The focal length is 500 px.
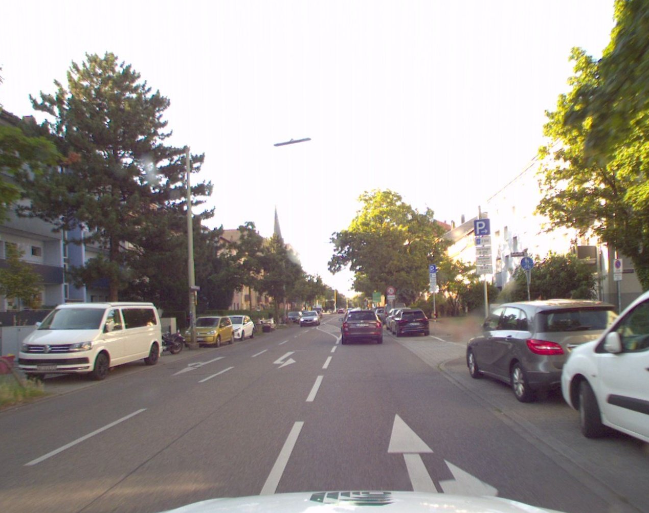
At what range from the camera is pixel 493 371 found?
10107 millimetres

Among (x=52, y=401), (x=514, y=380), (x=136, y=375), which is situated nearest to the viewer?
(x=514, y=380)

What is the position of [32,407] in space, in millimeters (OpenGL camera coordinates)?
(-5613, -2894, -9572)

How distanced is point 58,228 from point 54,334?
1819 centimetres

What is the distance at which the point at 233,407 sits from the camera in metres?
7.75

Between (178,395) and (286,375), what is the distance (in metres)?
2.73

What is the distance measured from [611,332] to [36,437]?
7258mm

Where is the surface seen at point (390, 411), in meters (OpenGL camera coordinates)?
(0.99, -2.27, -7.09)

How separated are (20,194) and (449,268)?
41912 millimetres

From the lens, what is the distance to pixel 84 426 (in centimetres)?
721

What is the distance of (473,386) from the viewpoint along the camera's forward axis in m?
9.02

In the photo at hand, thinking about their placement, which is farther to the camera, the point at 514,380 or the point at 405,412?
the point at 514,380

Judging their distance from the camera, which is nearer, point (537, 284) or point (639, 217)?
point (639, 217)

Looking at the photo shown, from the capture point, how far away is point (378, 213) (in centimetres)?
4298

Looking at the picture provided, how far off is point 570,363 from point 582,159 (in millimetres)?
2498

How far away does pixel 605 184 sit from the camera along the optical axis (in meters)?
22.2

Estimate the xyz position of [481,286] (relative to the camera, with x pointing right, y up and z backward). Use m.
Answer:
(15.43, -2.96, -47.75)

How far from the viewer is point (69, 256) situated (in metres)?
34.6

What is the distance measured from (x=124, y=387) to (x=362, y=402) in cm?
637

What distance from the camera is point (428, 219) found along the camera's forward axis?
157 feet

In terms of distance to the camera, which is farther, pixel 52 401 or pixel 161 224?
pixel 161 224

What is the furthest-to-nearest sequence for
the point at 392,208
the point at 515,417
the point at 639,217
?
the point at 392,208 → the point at 639,217 → the point at 515,417

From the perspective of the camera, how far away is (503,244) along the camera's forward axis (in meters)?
47.0
